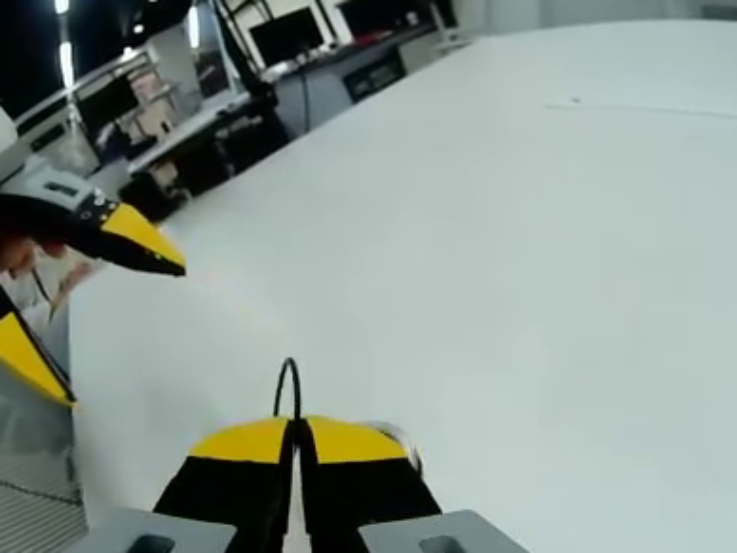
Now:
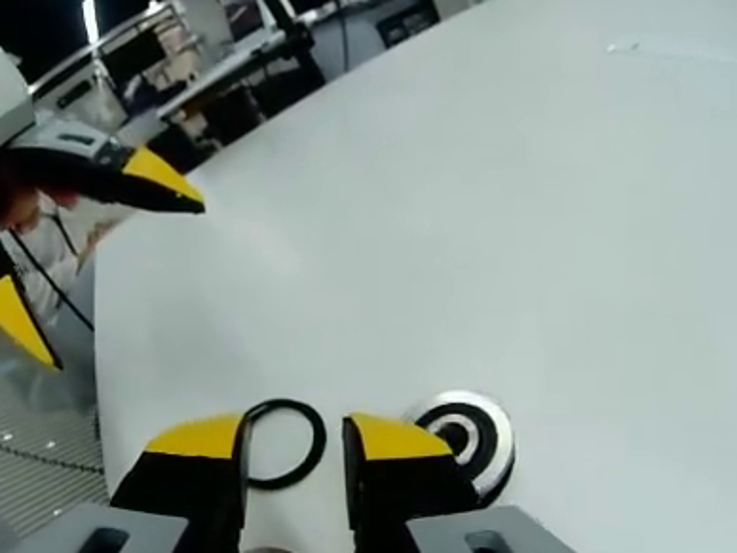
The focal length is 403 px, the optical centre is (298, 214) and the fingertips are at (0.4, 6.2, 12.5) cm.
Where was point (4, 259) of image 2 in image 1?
[5, 300]
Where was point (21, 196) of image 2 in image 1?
[11, 243]
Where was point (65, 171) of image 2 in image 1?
[53, 231]
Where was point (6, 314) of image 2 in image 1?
[13, 351]
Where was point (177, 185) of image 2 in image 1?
[156, 246]
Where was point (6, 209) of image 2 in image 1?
out of view
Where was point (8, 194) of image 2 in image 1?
out of view
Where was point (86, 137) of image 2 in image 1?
[71, 188]
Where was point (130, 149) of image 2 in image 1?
[111, 204]
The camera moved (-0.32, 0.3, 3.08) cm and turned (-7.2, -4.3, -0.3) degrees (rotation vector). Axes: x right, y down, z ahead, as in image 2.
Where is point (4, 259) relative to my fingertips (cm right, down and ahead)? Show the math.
Same point in image 1: (5, 300)
Lens distortion: too large to triangulate
Estimated depth ≈ 14.9 cm
Right of the camera ≈ -13.5 cm
Down from the camera ≈ 2.0 cm
From the fingertips = (right, down, depth) − fingertips = (-13.5, 2.0, 14.9) − (0.4, 6.2, 12.5) = (-13.9, -4.2, 2.4) cm
If I closed now, would that point be between the fingertips? no
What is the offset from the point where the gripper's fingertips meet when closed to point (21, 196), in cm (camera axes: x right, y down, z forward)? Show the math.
Same point in image 1: (11, 243)
Lens distortion: too large to triangulate
Estimated depth ≈ 22.2 cm
Right of the camera ≈ -18.4 cm
Down from the camera ≈ -1.2 cm
From the fingertips = (right, down, depth) − fingertips = (-18.4, -1.2, 22.2) − (0.4, 6.2, 12.5) = (-18.8, -7.4, 9.7) cm
If I closed now, would that point be between the fingertips? no
